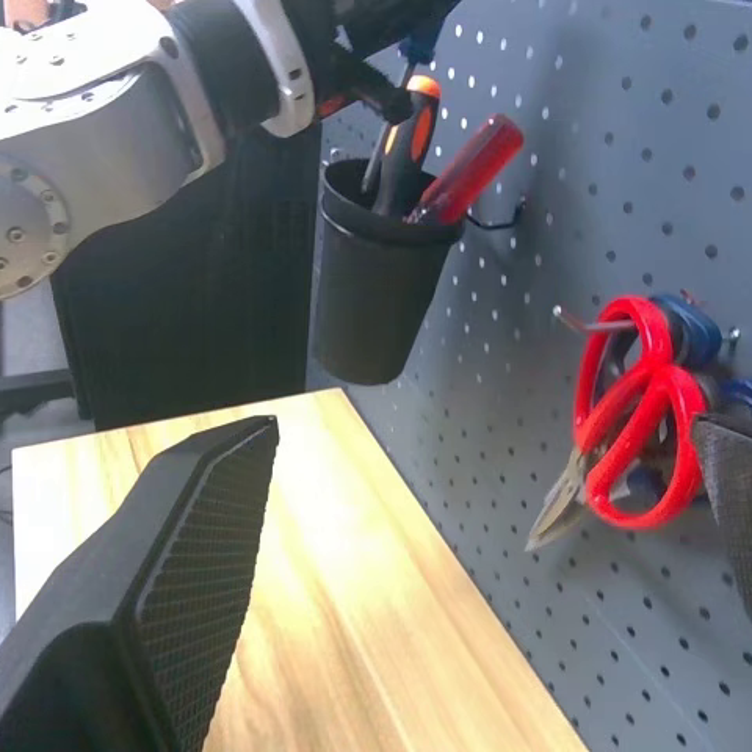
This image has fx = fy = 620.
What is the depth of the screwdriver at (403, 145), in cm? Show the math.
True span ≈ 2.2 cm
Endpoints: (386, 141), (427, 151)
Apparent span = sqrt((427 - 386)^2 + (151 - 141)^2) = 42 px
Depth = focal length * true span / apparent span = 620 * 2.2 / 42 = 32.5 cm
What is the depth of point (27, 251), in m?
0.202
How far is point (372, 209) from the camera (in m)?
0.347
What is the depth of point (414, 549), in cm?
47.0
